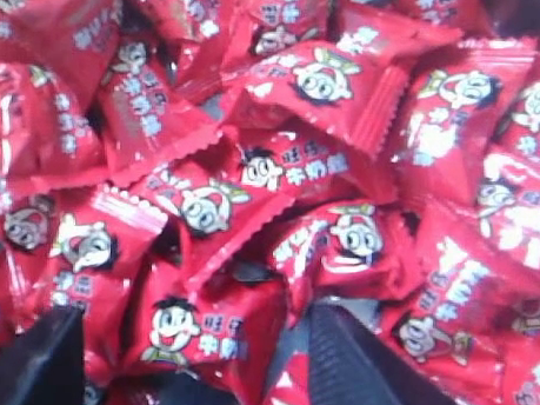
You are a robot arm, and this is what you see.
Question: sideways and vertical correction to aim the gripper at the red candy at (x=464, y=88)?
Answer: Needs 2.3 inches to the right and 1.9 inches up to point at the red candy at (x=464, y=88).

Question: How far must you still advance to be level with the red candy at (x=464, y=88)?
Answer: 1.1 inches more.

